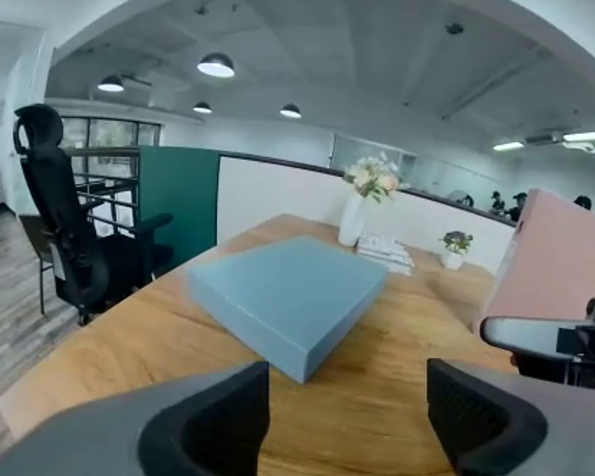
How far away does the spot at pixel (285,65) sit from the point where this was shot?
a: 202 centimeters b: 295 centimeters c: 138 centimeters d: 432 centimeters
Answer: d
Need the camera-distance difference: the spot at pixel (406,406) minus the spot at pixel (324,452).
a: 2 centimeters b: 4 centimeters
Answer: b
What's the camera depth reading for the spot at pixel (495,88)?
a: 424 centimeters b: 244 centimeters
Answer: b
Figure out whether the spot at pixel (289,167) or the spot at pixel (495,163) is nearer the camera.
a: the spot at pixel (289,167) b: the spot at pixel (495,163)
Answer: a
